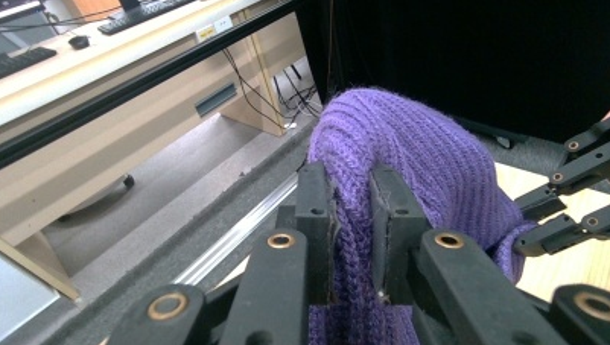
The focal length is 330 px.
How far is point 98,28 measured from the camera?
1290 millimetres

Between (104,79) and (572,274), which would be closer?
(572,274)

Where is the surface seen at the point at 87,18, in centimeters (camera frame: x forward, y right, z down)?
(149.8, -98.3, -69.5)

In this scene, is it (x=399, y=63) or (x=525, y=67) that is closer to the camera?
(x=525, y=67)

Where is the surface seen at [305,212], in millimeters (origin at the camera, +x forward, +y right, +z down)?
(79, 0, 9)

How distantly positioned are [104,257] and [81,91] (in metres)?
0.716

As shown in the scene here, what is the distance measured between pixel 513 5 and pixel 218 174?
1.376m

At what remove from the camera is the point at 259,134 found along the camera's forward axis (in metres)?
1.847

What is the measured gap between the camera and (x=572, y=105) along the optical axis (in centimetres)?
110.6

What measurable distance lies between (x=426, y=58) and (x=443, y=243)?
152.1 cm

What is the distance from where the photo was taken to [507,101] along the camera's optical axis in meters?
1.269

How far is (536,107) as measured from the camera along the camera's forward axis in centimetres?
119.7

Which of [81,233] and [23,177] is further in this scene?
[81,233]

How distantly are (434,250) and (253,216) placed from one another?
4.447 feet

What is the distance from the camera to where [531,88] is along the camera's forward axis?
3.835 ft

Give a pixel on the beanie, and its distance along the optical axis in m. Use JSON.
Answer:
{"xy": [416, 170], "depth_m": 0.128}

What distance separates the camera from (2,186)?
1.013 metres

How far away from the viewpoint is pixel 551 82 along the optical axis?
111.0 cm
